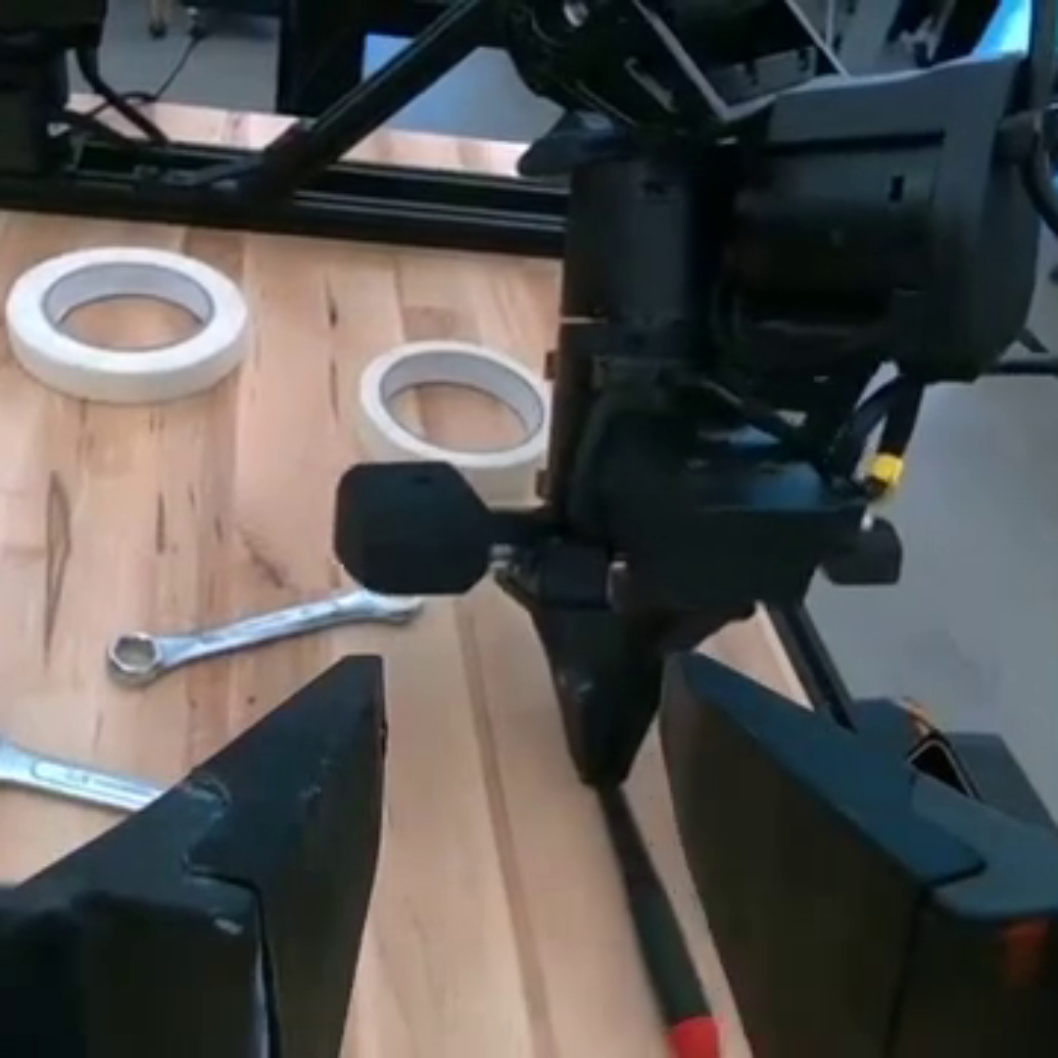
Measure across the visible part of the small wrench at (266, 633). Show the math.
Real size ≈ 11.8 cm
Opposite edges: (110, 665), (421, 602)
Size in the image = √((421 - 110)² + (665 - 602)²) = 317 px
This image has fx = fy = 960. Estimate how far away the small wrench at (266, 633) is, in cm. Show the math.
Depth = focal length · real size / size in the image = 960 · 11.8 / 317 = 35.7 cm
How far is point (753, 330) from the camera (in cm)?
25.5
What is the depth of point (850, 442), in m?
0.257
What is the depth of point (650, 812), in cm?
33.0
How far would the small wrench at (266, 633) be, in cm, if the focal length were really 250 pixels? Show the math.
Depth = focal length · real size / size in the image = 250 · 11.8 / 317 = 9.3 cm
